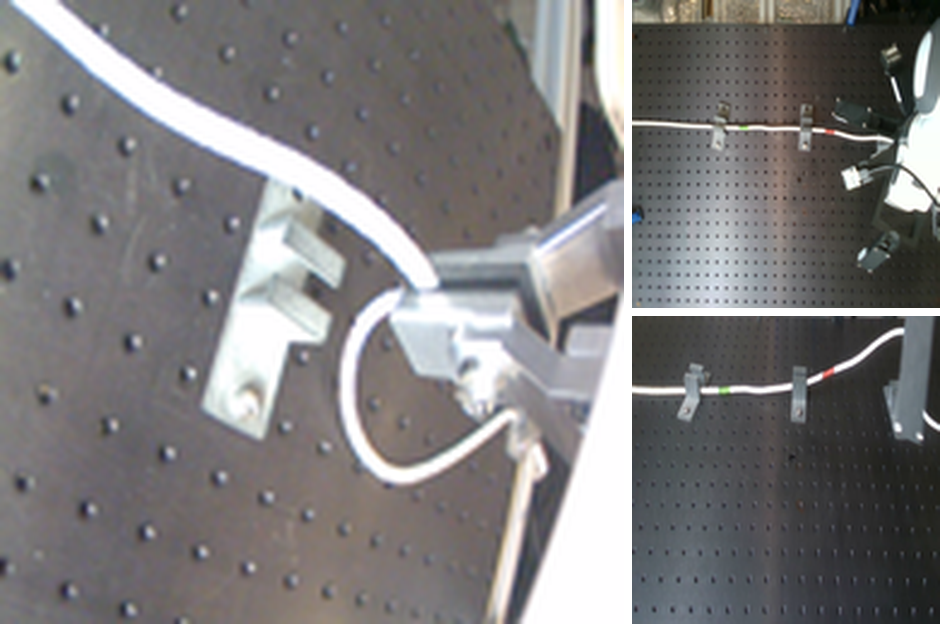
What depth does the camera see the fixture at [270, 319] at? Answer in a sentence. The camera sees the fixture at [270, 319] at a depth of 20.3 centimeters.
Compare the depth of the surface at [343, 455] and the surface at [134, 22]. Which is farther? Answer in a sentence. Seen from the camera, of the surface at [343, 455] and the surface at [134, 22] the further one is the surface at [343, 455].
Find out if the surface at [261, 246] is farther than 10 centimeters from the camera yep
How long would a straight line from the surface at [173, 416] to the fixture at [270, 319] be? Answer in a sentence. A straight line from the surface at [173, 416] to the fixture at [270, 319] would be 4.8 centimeters long.
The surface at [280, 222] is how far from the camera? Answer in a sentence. The surface at [280, 222] appears at a camera distance of 20.6 centimeters.
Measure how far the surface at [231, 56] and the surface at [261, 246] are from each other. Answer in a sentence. The real-world distance between the surface at [231, 56] and the surface at [261, 246] is approximately 6.4 centimeters.
